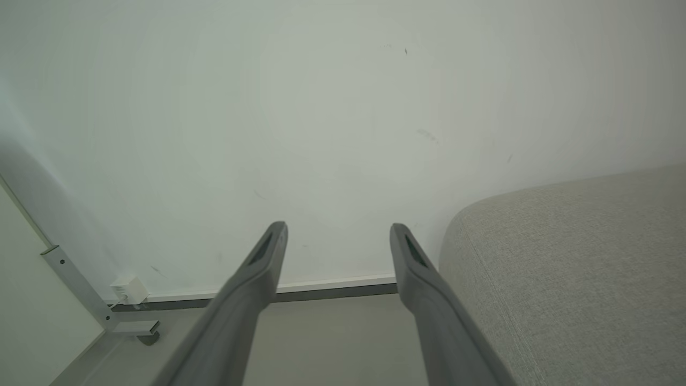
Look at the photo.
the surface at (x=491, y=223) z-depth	38 centimetres
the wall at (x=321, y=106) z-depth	54 centimetres
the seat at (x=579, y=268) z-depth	26 centimetres
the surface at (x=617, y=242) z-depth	26 centimetres
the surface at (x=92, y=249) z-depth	87 centimetres
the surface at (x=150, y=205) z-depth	74 centimetres
